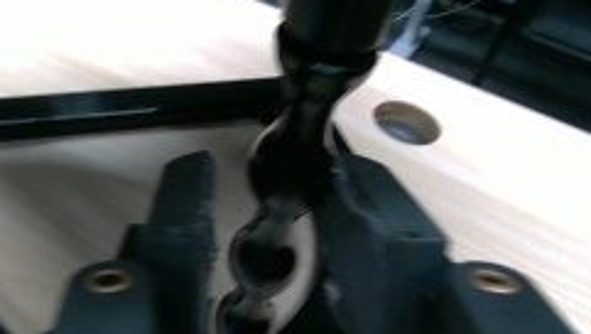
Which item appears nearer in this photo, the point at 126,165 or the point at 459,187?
the point at 126,165

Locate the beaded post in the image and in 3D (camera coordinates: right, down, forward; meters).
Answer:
(295, 138), at (0.000, -0.005, 0.091)

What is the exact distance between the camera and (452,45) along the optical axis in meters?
1.813

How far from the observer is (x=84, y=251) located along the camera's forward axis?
264 millimetres

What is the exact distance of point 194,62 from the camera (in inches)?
16.03

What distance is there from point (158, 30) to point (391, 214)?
38.4cm

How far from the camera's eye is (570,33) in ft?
3.589

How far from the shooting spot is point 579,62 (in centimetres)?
109.0

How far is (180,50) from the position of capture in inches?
16.29

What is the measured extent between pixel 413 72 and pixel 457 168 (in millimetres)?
114

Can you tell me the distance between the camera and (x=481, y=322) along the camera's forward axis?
6.7 centimetres

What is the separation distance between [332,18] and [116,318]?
48mm

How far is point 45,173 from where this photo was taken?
0.964ft

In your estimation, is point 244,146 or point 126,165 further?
point 244,146

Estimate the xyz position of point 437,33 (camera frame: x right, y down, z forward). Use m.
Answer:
(0.468, -0.448, 1.857)

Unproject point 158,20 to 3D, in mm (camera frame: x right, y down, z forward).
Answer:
(-116, -124, 438)

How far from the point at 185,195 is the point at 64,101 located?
0.882 ft
